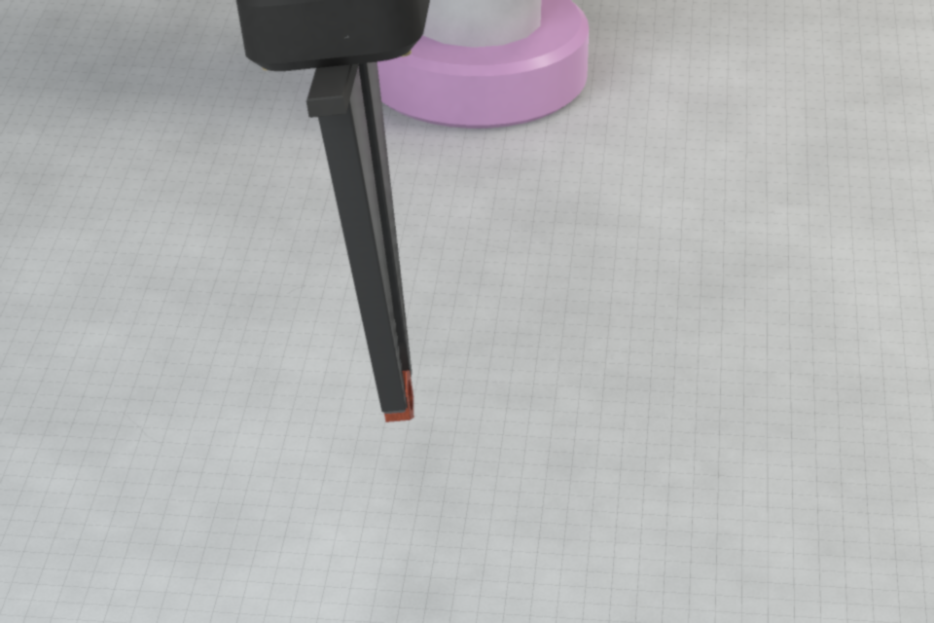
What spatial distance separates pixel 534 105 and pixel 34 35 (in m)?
0.279

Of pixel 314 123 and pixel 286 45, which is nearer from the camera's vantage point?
pixel 286 45

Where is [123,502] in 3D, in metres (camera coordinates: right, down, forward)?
(-0.137, 0.076, 1.089)

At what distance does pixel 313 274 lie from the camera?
4.068 ft

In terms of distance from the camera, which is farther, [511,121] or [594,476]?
[511,121]

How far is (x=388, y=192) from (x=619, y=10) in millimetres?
605

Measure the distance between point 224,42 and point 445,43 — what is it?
141mm

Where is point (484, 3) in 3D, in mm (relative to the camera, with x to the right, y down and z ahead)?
(8, -152, 1348)

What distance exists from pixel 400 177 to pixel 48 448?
0.884 feet

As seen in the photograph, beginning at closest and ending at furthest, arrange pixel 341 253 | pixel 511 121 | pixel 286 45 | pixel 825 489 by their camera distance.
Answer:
pixel 286 45
pixel 825 489
pixel 341 253
pixel 511 121

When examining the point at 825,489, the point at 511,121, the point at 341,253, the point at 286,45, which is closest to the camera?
the point at 286,45

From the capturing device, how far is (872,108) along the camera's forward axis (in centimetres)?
138.3

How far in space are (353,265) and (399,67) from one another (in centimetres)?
50.7

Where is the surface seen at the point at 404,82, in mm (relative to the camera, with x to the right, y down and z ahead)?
(-31, -114, 1357)

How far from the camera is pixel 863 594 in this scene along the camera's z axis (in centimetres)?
104.3

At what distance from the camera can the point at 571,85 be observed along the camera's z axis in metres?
1.373

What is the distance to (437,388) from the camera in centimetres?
116.1

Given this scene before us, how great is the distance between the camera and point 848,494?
1.098m

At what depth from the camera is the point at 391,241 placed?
0.894 meters

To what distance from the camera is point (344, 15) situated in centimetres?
81.9

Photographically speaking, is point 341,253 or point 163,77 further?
point 163,77

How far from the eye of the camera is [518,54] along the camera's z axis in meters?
1.353

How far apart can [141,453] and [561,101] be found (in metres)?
0.351
